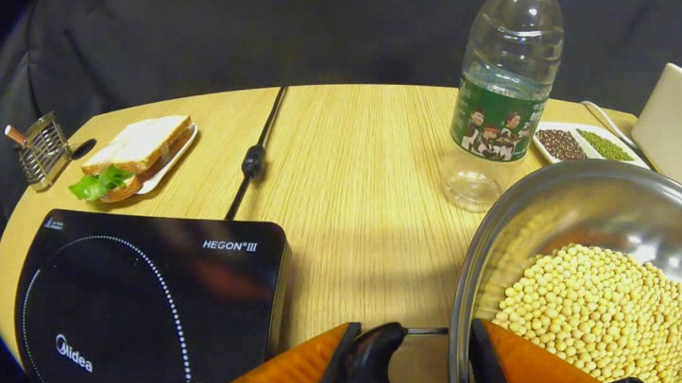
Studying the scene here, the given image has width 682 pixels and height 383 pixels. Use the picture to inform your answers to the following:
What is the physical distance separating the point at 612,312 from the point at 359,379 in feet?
0.57

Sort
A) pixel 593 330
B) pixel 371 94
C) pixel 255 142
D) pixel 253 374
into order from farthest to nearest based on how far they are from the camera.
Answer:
pixel 371 94
pixel 255 142
pixel 593 330
pixel 253 374

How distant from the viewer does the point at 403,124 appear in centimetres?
33.6

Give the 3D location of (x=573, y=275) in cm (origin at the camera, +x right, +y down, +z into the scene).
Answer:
(15.6, 6.8, 15.2)

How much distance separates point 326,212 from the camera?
0.791 ft

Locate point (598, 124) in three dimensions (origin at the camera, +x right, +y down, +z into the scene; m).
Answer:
(0.383, -0.124, 0.319)

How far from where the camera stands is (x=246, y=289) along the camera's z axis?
14.5 cm

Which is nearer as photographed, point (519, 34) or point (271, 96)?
point (519, 34)

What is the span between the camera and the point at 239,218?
242 millimetres

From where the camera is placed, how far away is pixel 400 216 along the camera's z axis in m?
0.23

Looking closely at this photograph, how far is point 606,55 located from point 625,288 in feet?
1.56

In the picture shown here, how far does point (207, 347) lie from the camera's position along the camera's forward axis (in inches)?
4.67

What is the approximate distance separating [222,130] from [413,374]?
0.35 m

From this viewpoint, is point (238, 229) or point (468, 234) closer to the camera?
point (238, 229)

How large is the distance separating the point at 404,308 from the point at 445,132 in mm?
231

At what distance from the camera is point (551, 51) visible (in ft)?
0.41

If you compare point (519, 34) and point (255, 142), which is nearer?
point (519, 34)

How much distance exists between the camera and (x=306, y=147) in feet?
1.02

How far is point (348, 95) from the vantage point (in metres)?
0.40

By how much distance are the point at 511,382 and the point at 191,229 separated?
7.66 inches

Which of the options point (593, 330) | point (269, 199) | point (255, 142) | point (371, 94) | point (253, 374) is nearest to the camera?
point (253, 374)

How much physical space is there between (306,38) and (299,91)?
10.3 centimetres

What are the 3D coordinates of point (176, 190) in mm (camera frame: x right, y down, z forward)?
(-173, -2, 276)
